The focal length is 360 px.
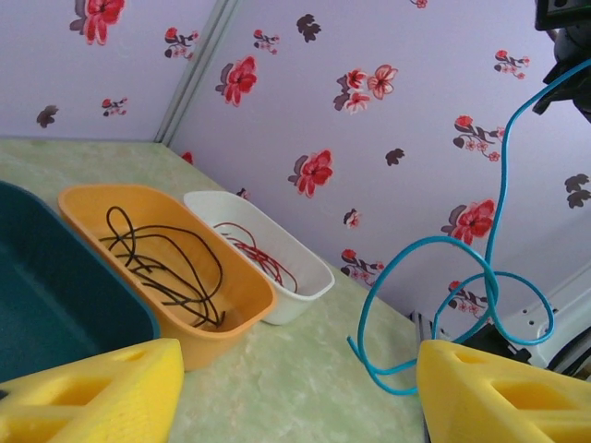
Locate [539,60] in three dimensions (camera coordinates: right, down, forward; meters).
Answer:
(0.463, -0.305, 0.682)

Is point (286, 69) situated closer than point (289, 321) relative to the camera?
No

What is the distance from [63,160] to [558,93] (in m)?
0.62

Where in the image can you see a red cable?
(263, 258)

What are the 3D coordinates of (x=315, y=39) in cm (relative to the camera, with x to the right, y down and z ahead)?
(4.3, -39.4, 78.1)

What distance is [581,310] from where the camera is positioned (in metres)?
0.44

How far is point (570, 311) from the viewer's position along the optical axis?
448 millimetres

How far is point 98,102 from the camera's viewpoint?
0.67 meters

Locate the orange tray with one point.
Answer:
[242,317]

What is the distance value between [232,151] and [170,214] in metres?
0.42

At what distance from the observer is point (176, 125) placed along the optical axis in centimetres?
88.8

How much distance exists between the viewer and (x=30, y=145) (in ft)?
1.76

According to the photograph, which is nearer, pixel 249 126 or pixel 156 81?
pixel 156 81

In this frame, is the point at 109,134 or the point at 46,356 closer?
the point at 46,356

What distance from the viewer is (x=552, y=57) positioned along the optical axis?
67.7 cm

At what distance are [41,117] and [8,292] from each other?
0.40 m

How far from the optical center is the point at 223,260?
46.6 cm

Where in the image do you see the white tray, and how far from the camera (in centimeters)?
[309, 282], 58.3 centimeters

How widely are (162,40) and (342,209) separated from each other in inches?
20.20

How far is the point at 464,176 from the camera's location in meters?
0.75

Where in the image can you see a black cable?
[157, 267]
